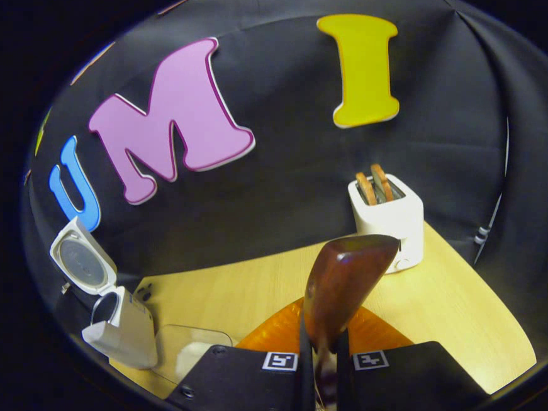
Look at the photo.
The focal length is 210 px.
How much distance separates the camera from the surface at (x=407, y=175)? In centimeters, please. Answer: Maybe 44.3 cm.
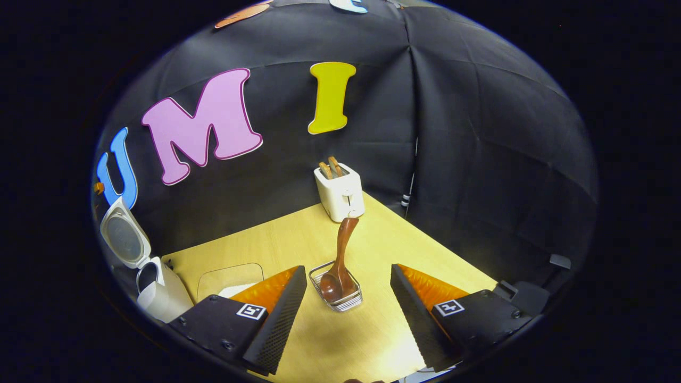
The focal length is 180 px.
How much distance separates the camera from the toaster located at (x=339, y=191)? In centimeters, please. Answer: Maybe 54.6 cm.
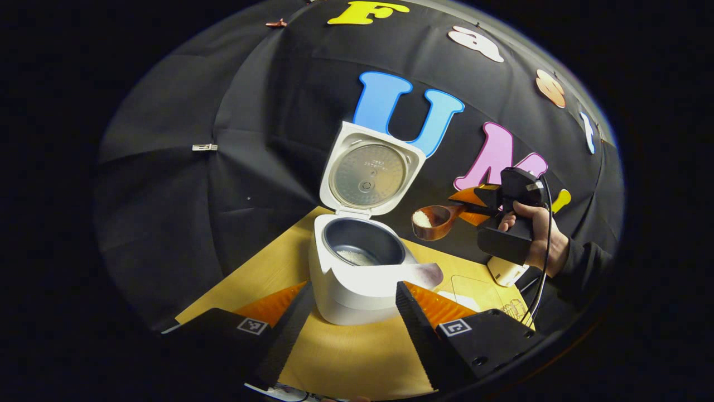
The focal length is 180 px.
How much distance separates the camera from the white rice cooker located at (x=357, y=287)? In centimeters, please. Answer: Maybe 22.0 cm.
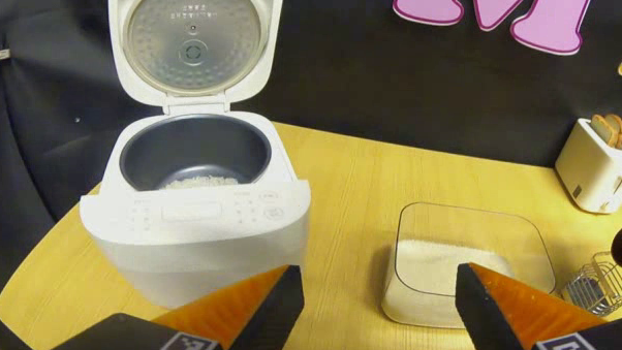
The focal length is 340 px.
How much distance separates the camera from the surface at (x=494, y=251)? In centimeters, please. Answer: Maybe 43.9 cm.
